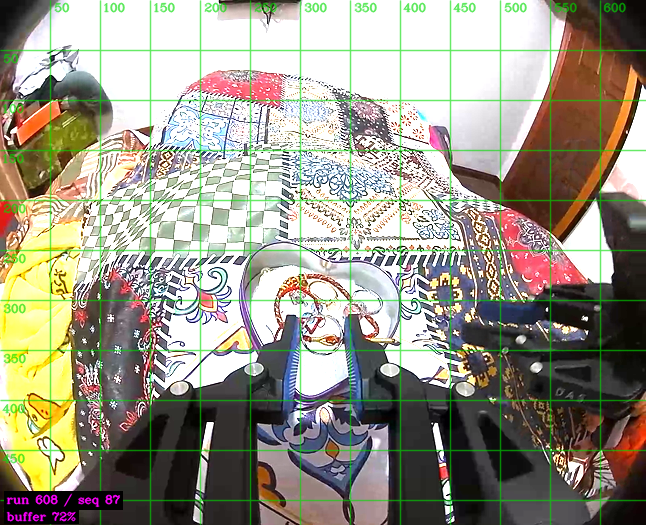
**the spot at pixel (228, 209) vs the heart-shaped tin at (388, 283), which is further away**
spot at pixel (228, 209)

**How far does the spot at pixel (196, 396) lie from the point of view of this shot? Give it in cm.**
6.6

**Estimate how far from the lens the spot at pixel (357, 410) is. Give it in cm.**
7.0

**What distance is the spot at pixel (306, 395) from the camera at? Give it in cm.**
10.5

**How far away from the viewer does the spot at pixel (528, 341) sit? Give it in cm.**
11.4

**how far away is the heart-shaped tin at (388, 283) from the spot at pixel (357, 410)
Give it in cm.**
10.4

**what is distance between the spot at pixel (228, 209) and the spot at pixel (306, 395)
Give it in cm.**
15.7

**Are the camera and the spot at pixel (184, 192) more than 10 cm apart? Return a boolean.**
True

